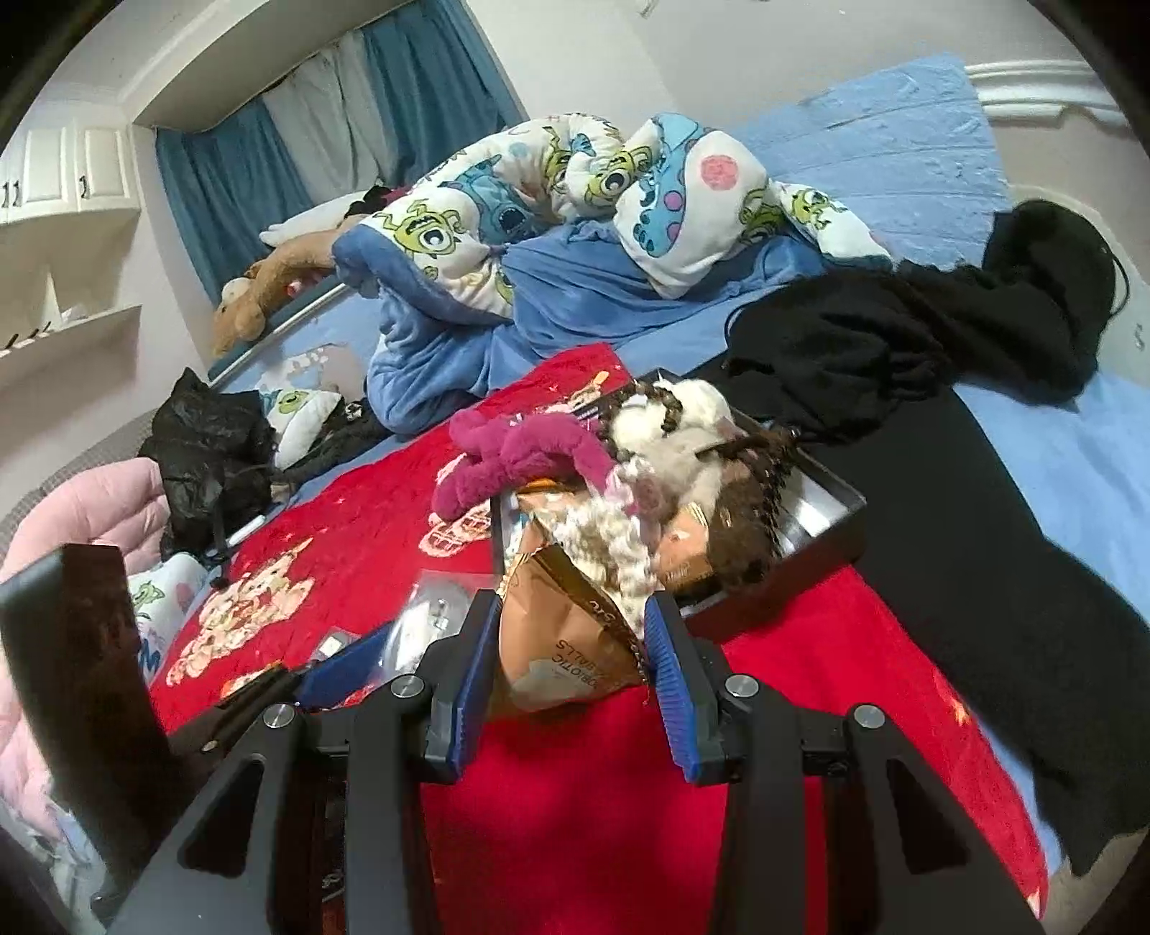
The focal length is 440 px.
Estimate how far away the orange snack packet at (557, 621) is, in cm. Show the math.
Actual size ≈ 3.4 cm
Opposite edges: (501, 618), (629, 626)
Size in pixels = √((629 - 501)² + (626 - 618)²) = 128 px
Distance = focal length × actual size / size in pixels = 440 × 3.4 / 128 = 11.7 cm
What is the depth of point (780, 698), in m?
0.073
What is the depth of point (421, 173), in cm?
151.3
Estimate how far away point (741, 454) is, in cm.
23.1
